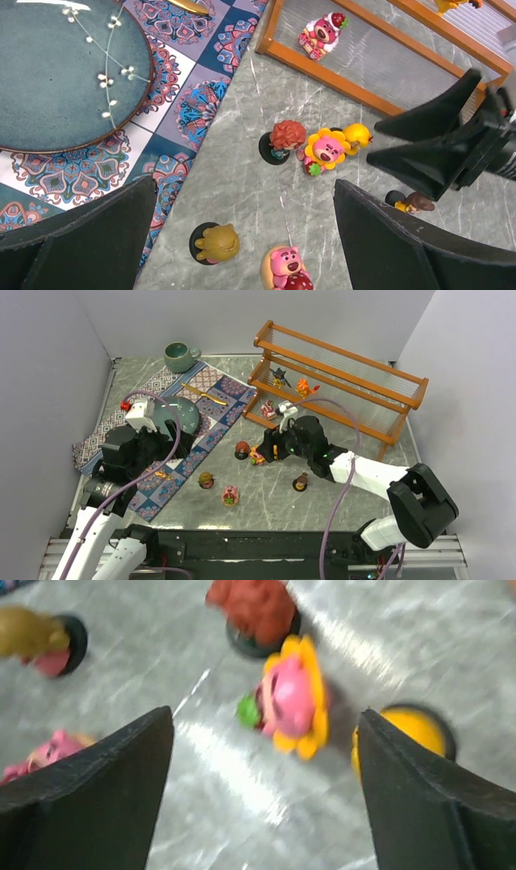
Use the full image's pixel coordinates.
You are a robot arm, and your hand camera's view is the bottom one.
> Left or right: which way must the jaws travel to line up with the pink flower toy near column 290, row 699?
right
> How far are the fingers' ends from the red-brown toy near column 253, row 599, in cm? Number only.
8
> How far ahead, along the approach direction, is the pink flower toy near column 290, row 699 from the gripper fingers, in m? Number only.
0.04
